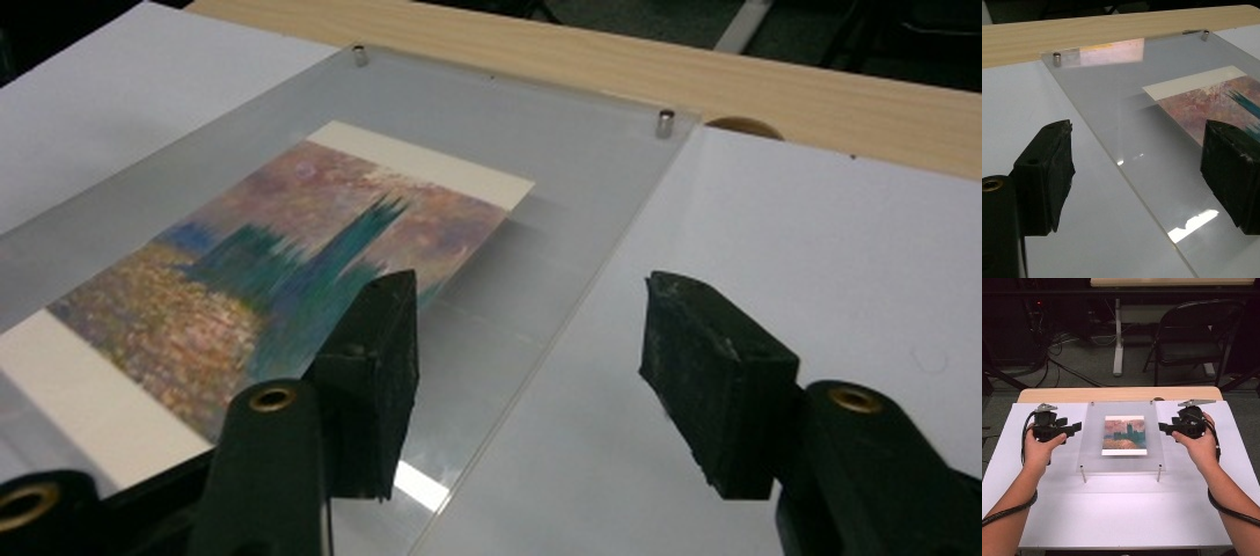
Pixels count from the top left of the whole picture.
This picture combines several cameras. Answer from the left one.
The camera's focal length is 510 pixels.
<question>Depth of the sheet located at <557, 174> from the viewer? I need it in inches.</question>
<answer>10.3</answer>
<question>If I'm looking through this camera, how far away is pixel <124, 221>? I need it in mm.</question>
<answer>302</answer>
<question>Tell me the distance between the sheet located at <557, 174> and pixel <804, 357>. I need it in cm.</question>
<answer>13.9</answer>
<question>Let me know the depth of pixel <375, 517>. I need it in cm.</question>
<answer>18.0</answer>
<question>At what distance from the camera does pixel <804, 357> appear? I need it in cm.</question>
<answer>18.7</answer>
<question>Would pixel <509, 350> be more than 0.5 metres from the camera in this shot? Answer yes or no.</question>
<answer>No</answer>
